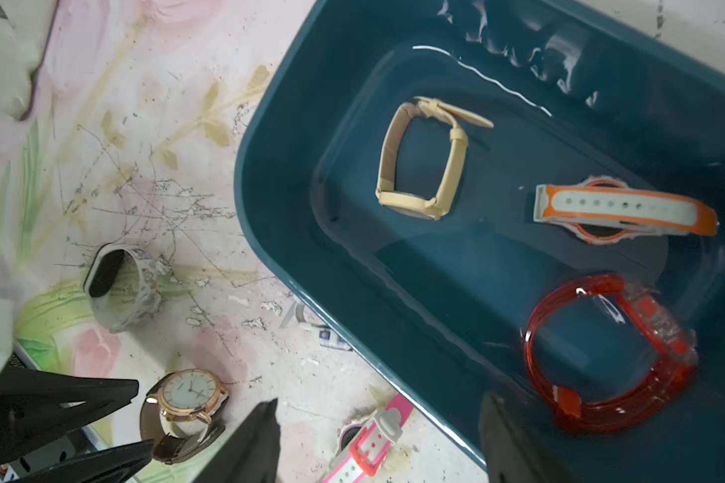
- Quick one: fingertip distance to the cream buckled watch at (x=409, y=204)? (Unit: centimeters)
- 10.7 cm.
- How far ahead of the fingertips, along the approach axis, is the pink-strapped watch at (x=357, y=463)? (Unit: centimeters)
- 4.8 cm.
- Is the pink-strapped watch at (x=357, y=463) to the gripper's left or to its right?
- Left.
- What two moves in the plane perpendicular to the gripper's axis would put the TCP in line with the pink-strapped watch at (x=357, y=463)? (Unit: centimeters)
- Left: 1.2 cm, down: 10.1 cm.
